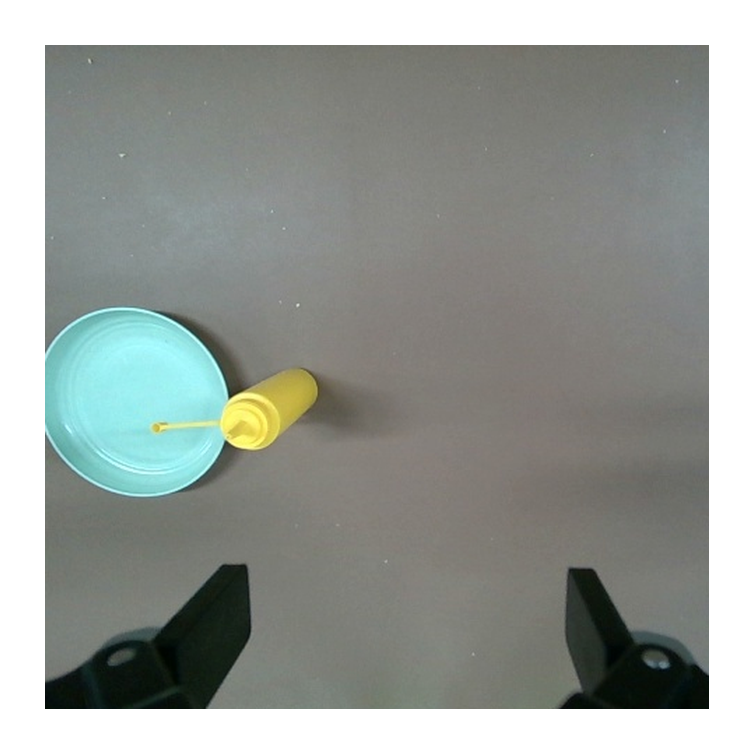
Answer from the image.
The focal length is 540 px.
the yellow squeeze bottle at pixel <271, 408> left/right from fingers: Left: 5.1 inches.
